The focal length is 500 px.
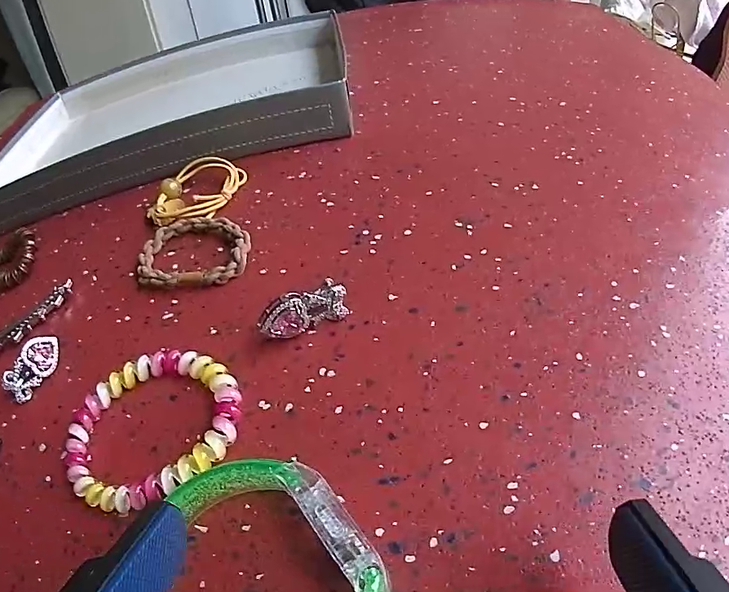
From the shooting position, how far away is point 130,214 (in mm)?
272

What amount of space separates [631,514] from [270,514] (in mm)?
101

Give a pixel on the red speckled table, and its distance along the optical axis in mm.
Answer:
(572,296), 183 mm

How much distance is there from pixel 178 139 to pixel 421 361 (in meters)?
0.204

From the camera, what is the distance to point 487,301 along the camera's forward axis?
18.6 centimetres

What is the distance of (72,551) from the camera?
5.27 inches

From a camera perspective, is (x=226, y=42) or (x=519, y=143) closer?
(x=519, y=143)

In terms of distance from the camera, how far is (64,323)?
8.47 inches

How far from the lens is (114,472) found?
15.5cm

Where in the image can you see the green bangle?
[279,589]

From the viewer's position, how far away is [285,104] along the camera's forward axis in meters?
0.270

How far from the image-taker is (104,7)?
0.881m

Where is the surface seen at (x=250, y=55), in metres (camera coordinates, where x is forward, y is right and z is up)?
(0.433, -0.109, 0.232)

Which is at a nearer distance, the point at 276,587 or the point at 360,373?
the point at 276,587

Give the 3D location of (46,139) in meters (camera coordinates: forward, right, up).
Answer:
(0.397, -0.305, 0.160)

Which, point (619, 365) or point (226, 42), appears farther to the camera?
point (226, 42)

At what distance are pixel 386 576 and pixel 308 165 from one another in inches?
8.52

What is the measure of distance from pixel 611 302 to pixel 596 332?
0.018 meters

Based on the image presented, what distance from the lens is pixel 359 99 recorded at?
0.331 meters
